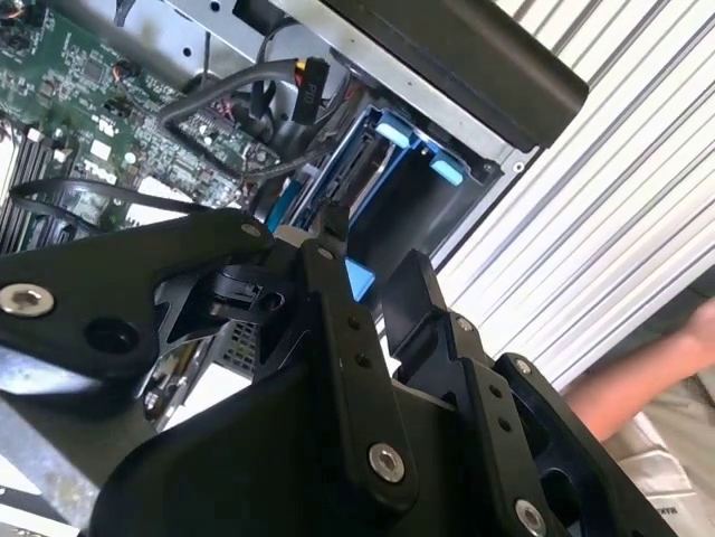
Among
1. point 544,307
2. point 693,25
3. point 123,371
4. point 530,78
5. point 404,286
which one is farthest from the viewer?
point 544,307

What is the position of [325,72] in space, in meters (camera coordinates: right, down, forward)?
(-0.011, -0.069, 0.155)

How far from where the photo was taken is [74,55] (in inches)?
12.29

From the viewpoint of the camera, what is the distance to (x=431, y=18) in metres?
0.169

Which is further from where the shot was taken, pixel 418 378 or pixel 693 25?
pixel 693 25

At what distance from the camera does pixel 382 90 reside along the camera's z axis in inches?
8.19

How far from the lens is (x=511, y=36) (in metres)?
0.175

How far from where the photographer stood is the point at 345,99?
25.2cm

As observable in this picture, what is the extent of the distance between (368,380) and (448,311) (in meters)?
0.052

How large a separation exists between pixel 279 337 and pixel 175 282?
1.19 inches

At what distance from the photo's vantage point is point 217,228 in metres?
0.100

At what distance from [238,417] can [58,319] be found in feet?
0.096

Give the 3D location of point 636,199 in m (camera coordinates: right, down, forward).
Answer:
(0.242, -0.059, 0.379)

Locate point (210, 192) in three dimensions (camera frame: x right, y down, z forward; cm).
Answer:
(-11.9, -6.1, 36.0)

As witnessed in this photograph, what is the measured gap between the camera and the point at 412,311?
133mm

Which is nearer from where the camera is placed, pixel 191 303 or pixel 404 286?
pixel 191 303

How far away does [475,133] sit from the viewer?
19.1 centimetres

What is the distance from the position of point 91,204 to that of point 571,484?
393 millimetres

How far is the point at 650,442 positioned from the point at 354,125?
67.5cm

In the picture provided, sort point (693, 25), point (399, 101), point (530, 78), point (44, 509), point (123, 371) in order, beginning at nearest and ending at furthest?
point (123, 371) < point (530, 78) < point (399, 101) < point (693, 25) < point (44, 509)

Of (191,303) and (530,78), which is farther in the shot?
(530,78)

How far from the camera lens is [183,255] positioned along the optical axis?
0.087 m

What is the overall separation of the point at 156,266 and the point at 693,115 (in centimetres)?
41.9
